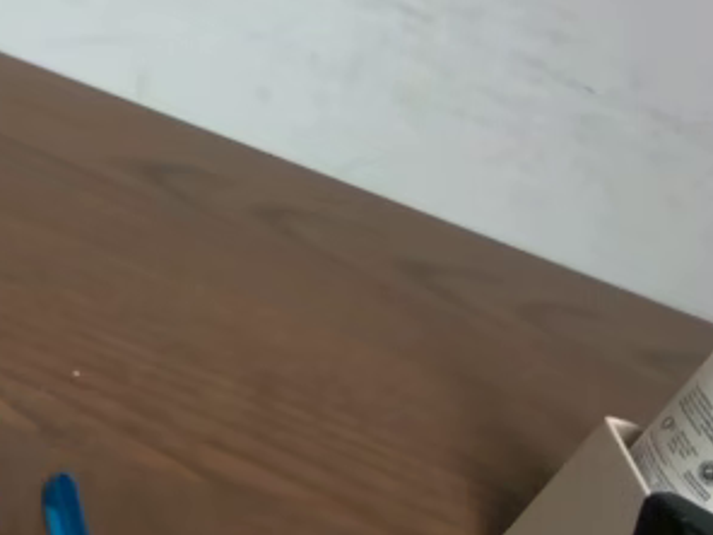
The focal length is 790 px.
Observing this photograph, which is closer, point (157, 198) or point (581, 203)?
point (157, 198)

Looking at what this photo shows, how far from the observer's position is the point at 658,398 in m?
0.576

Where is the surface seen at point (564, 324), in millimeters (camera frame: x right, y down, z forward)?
(151, 42, 608)

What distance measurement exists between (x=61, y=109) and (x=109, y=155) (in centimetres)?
5.8

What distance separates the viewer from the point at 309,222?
0.557 metres

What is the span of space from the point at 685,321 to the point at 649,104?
0.200m

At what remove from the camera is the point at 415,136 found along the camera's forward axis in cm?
62.6

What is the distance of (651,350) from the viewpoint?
638 mm

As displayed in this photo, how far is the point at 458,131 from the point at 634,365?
0.708 feet

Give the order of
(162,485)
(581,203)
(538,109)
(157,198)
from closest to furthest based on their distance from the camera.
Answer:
(162,485) < (157,198) < (538,109) < (581,203)

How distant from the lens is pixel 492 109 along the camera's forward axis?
620 millimetres

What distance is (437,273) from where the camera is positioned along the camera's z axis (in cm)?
58.2

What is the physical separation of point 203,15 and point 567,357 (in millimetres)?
354

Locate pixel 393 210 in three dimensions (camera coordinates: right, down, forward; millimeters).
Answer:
(27, -45, 636)

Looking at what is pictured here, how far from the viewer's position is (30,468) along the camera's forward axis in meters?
0.286

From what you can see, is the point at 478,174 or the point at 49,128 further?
the point at 478,174

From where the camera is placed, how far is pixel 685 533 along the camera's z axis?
9.1 cm

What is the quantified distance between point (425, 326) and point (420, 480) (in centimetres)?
14.2

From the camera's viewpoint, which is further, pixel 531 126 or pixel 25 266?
pixel 531 126

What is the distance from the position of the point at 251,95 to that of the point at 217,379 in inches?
11.35

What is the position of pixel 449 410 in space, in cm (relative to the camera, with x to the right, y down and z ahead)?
(4.9, 8.0, 44.8)

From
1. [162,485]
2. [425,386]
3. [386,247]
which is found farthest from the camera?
[386,247]

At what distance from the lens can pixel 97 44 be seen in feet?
1.856
